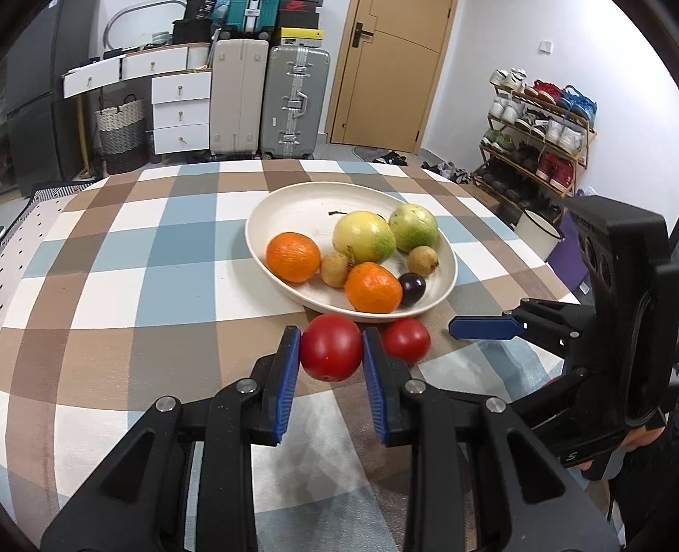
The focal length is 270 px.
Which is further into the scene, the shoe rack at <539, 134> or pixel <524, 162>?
Pixel <524, 162>
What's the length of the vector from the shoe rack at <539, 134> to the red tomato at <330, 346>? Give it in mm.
1563 millimeters
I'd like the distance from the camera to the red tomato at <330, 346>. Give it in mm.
110 millimeters
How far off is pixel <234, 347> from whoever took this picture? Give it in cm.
16.5 centimeters
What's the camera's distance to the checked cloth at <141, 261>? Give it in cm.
19.6 centimeters
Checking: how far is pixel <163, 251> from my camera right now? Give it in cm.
21.2 centimeters
